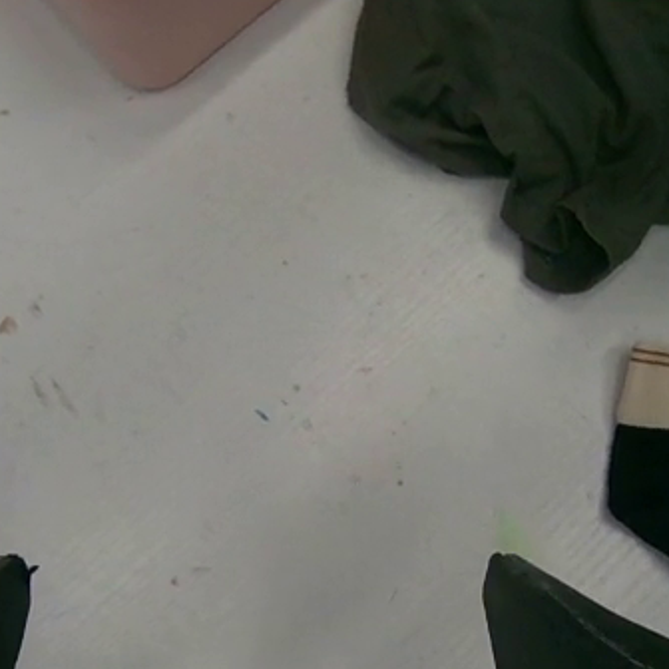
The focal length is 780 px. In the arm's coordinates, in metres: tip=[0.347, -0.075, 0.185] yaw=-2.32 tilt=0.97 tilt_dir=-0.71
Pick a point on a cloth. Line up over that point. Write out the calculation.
Cloth: at (610, 82)
Spot straight below the gripper: (302, 552)
Offset right in the picture ≈ 0.132 m
Offset up in the picture ≈ 0.198 m
Picture right, in the arm's axes = (cos(yaw), sin(yaw)) = (cos(-2.32), sin(-2.32)) = (-0.681, -0.732)
Picture up, in the arm's axes = (-sin(yaw), cos(yaw)) = (0.732, -0.681)
Move = offset right * picture right + offset up * picture up = 0.132 * (-0.681, -0.732) + 0.198 * (0.732, -0.681) = (0.055, -0.231) m
Target = tip + move = (0.347, -0.075) + (0.055, -0.231) = (0.402, -0.306) m
Distance to move = sqrt(0.055^2 + (-0.231)^2) = 0.237 m
Lined up before the move (within 0.02 m)? 0.237 >= 0.02, so no
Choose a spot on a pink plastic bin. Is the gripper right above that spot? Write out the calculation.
Pink plastic bin: at (154, 18)
Spot straight below the gripper: (302, 552)
Offset right in the picture ≈ -0.053 m
Offset up in the picture ≈ 0.198 m
Picture right, in the arm's axes = (cos(yaw), sin(yaw)) = (cos(-2.32), sin(-2.32)) = (-0.681, -0.732)
Picture up, in the arm's axes = (-sin(yaw), cos(yaw)) = (0.732, -0.681)
Move = offset right * picture right + offset up * picture up = -0.053 * (-0.681, -0.732) + 0.198 * (0.732, -0.681) = (0.181, -0.096) m
Target = tip + move = (0.347, -0.075) + (0.181, -0.096) = (0.528, -0.171) m
Distance to move = sqrt(0.181^2 + (-0.096)^2) = 0.205 m
Lined up (within 0.02 m)? 0.205 >= 0.02, so no
